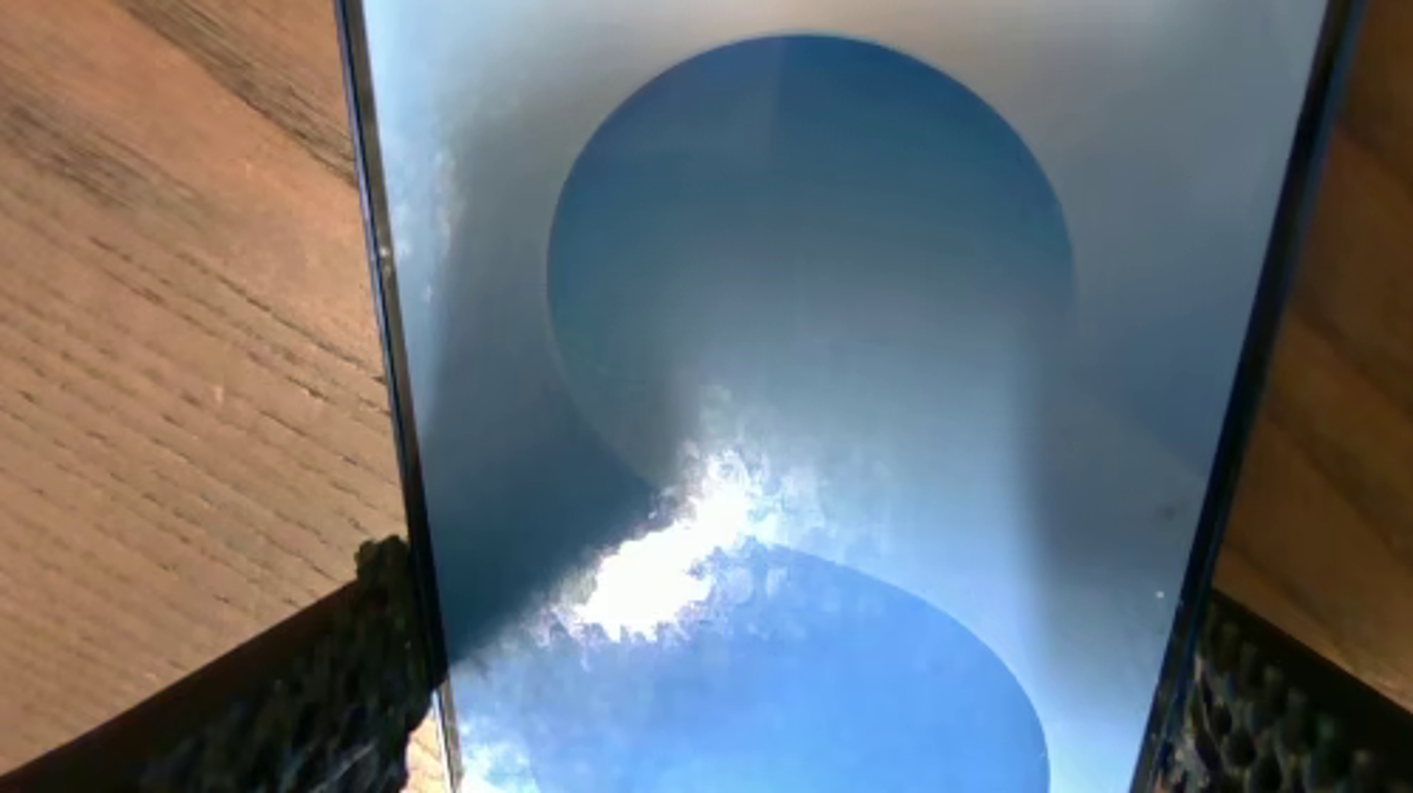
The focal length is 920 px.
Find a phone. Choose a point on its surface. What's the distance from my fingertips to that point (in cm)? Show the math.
Where the fingertips would meet: at (788, 633), depth ≈ 9.5 cm
Phone: at (842, 77), depth ≈ 7.1 cm
Ahead = object depth − fingertip depth = 7.1 − 9.5 = -2.4 cm
Right of the fingertips ≈ 0.4 cm
Down from the fingertips ≈ -5.1 cm
Distance = √(ahead² + right² + down²) = √((-2.4)² + 0.4² + (-5.1)²) = 5.7 cm
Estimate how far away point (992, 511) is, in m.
0.082
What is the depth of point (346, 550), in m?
0.101
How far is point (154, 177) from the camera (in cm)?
8.6
